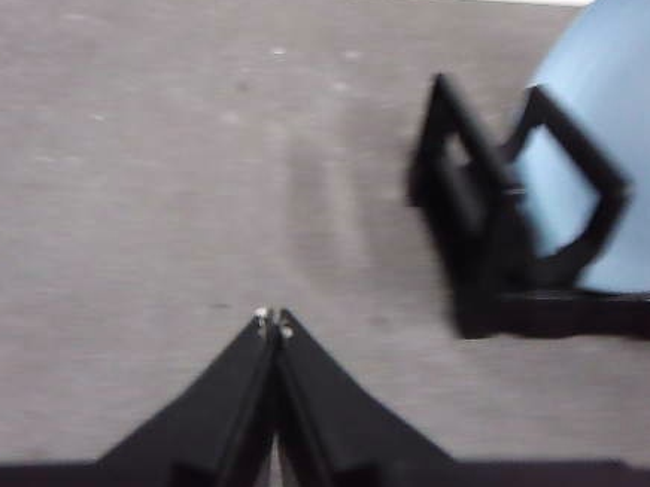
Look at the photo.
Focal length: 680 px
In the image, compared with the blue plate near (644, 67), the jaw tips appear lower.
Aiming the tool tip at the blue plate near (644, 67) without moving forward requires 20 centimetres to the right and 1 centimetre up.
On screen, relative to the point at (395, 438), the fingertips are higher.
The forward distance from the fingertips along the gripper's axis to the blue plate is 25 centimetres.
